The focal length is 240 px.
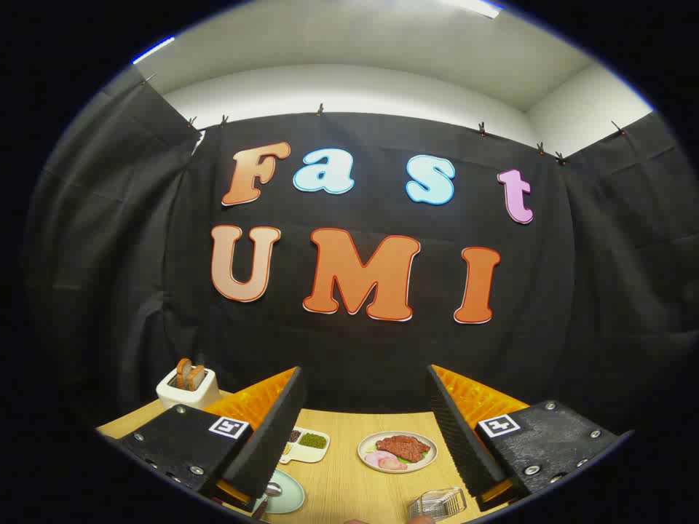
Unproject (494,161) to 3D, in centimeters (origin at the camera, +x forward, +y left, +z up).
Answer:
(86.1, -65.6, 54.8)

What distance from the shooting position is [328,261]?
79.8 centimetres

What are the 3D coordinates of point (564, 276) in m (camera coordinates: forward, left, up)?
(0.765, -0.986, -0.062)

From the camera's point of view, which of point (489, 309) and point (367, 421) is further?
point (489, 309)

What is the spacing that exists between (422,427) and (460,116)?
1606mm

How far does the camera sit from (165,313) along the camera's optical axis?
0.778 metres

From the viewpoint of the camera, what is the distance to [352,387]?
735 mm

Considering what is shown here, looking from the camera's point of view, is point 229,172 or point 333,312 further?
point 229,172

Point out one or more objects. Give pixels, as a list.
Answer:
- table [346, 473]

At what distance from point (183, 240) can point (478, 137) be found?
1.444 meters

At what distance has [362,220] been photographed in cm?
82.0

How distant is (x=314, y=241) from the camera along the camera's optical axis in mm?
812

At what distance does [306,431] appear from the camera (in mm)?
501

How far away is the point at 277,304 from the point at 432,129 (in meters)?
1.069

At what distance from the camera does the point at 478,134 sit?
0.888m

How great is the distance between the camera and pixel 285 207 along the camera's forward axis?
0.838m

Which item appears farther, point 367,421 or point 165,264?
point 165,264

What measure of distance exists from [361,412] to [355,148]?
118.0 cm
